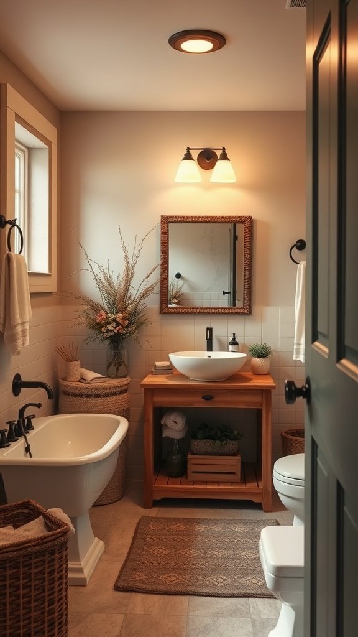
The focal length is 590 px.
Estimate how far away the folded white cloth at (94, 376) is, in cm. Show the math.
Endpoints: (79, 369), (105, 377)
Physical span ~ 17.7 cm
Span in pixels = sqrt((105 - 79)**2 + (377 - 369)**2) = 27 px
Depth = focal length * physical span / span in pixels = 590 * 17.7 / 27 = 386.8 cm
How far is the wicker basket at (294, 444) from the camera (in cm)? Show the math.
Endpoints: (292, 429), (292, 454)
Physical span ~ 16.7 cm
Span in pixels = 454 - 429 = 25 px
Depth = focal length * physical span / span in pixels = 590 * 16.7 / 25 = 394.1 cm
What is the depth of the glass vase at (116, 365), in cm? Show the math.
Endpoints: (116, 349), (116, 378)
Physical span ~ 19.6 cm
Span in pixels = 378 - 349 = 29 px
Depth = focal length * physical span / span in pixels = 590 * 19.6 / 29 = 398.8 cm
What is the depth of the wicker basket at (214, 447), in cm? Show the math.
Endpoints: (190, 446), (238, 448)
Physical span ~ 32.3 cm
Span in pixels = sqrt((238 - 190)**2 + (448 - 446)**2) = 48 px
Depth = focal length * physical span / span in pixels = 590 * 32.3 / 48 = 397.0 cm
